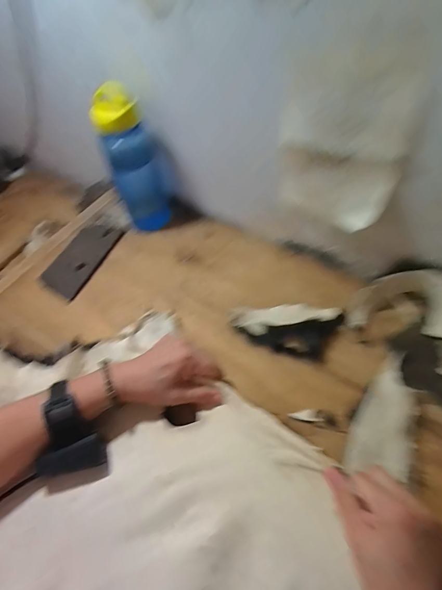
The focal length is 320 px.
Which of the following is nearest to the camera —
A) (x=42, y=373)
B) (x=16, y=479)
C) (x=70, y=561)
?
(x=70, y=561)

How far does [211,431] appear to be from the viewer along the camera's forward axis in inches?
14.44

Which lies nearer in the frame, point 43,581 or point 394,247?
point 43,581

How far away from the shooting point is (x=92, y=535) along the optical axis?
32.3 centimetres

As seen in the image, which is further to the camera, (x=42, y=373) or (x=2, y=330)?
(x=2, y=330)

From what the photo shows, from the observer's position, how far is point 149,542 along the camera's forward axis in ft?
1.036

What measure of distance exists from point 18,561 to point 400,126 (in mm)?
585

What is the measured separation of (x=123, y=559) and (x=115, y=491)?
60mm

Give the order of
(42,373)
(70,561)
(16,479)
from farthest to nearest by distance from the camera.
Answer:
(42,373) > (16,479) > (70,561)

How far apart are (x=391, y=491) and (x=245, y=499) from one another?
140 millimetres

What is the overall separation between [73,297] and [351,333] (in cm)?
43.7

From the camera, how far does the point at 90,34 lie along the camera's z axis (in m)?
0.541

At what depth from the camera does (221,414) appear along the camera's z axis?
0.378m

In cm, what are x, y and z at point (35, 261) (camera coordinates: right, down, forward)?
(-33.8, -6.1, 57.6)

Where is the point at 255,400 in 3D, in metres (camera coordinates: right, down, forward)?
(0.043, 0.134, 0.404)

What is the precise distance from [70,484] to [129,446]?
2.81 inches

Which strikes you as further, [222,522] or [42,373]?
[42,373]

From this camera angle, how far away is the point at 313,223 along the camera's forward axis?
1.651 feet

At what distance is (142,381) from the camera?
0.372m

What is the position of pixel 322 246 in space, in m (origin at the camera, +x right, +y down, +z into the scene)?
(0.168, -0.080, 0.527)

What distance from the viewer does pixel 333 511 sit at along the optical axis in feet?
0.987

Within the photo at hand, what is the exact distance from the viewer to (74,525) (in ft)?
1.083

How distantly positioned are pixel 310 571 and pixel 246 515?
6.9 cm
